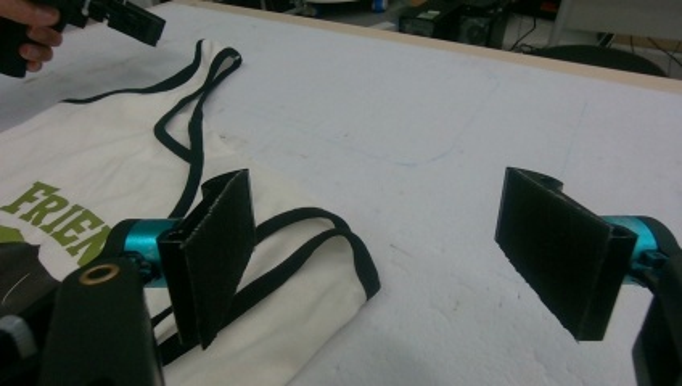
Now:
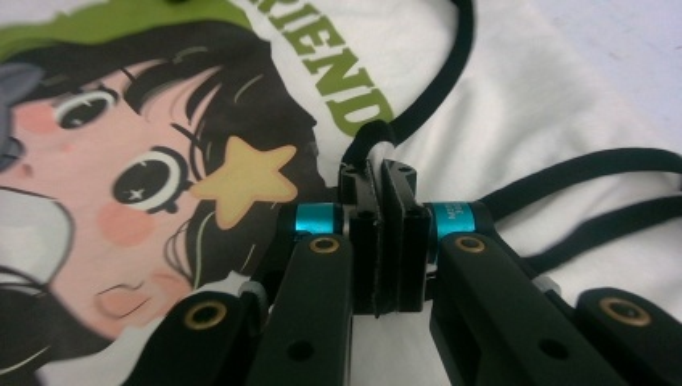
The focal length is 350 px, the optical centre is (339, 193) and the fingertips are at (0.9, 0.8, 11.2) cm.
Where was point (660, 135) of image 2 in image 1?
[324, 196]
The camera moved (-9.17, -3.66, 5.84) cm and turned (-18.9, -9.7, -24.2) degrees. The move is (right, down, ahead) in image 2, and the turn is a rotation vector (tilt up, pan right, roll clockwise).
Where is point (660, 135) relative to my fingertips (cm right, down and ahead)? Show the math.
Same point in image 1: (324, 196)
Lens distortion: small
Corrected for the turn = (324, 196) rotated by (18.9, 9.7, 24.2) degrees = (408, 85)
Disparity in x = 408 - 660 = -252 px
Pixels from centre = 408 - 339 = 69 px
Depth = (focal length × move right - pixels from centre × move ahead) / disparity = (350 × (-9.17) - 69 × 5.84) / (-252) = (-3209.5 - 402.96) / (-252) = -3612.46 / (-252) = 14.3 cm
Right of the camera = (x - centre x) × depth / focal length = (660 - 339) × 14.3 / 350 = 13.1 cm
Down from the camera = (y - centre y) × depth / focal length = (135 - 193) × 14.3 / 350 = -2.4 cm
From the fingertips = (right, down, depth) - fingertips = (13.1, -2.4, 14.3) - (0.9, 0.8, 11.2) = (12.2, -3.2, 3.1) cm
Would closing now pinch that exact spot? no
